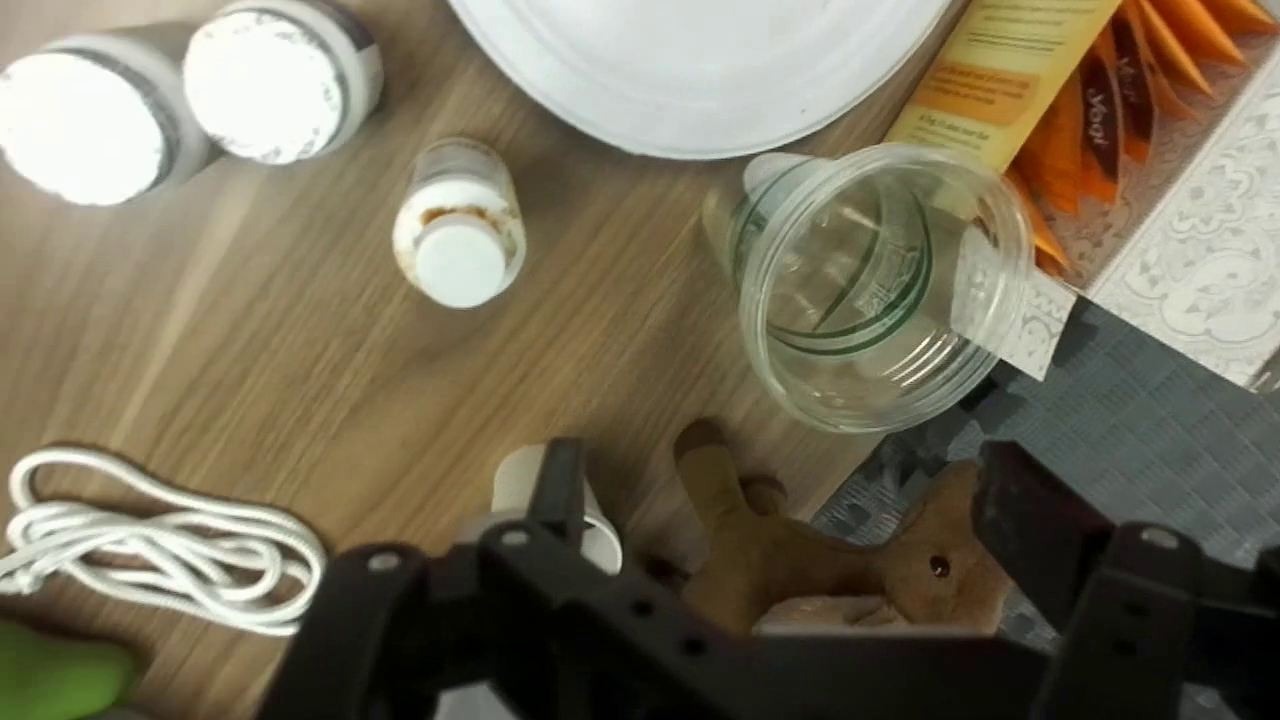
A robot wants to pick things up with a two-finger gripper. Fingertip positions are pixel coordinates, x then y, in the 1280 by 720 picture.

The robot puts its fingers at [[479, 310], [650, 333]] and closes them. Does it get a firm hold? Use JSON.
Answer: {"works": false, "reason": "finger_hits_object"}

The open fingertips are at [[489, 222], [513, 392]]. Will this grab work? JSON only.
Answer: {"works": false, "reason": "finger_hits_object"}

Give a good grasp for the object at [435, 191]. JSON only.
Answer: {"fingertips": [[359, 214], [556, 232]]}

